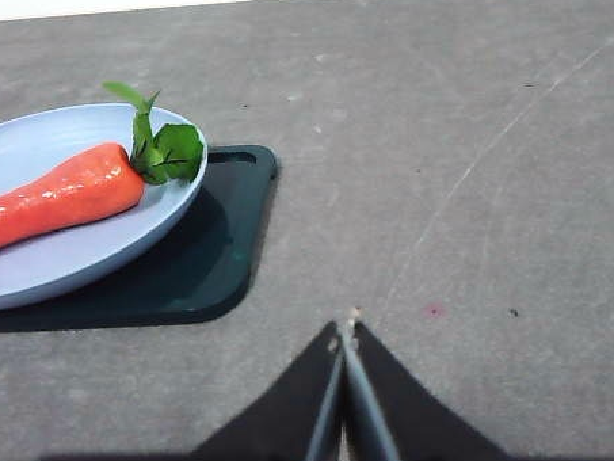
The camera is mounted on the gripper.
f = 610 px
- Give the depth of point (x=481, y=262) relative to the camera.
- The camera is 31.0cm from point (x=481, y=262).
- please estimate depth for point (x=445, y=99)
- It's about 46.1cm away.
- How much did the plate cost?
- I can't tell the plate's price from the photo.
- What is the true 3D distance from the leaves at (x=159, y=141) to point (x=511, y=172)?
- The distance is about 21.4cm.
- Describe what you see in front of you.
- I see a grey, slightly scratched and speckled surface with a dark green tray on the left. On the tray is a pale blue plate holding a shiny orange-red carrot with green leaves. The tips of my gripper show at the bottom of the view, and nothing is held between them that I can see.
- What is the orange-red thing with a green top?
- A carrot, likely a toy one.
